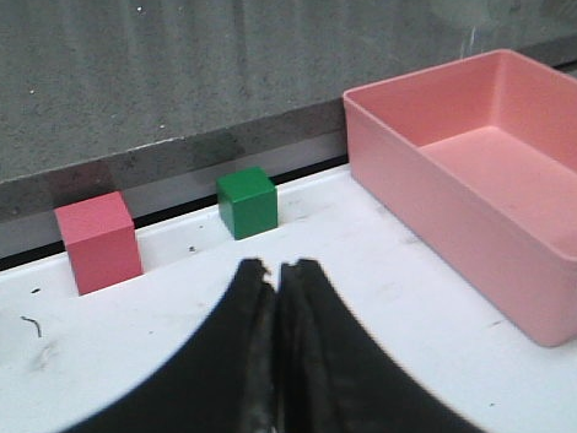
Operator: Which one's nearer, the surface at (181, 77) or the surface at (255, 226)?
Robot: surface at (255, 226)
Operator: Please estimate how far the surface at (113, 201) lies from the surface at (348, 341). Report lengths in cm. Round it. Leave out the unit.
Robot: 51
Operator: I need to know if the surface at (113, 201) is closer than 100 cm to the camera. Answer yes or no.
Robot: Yes
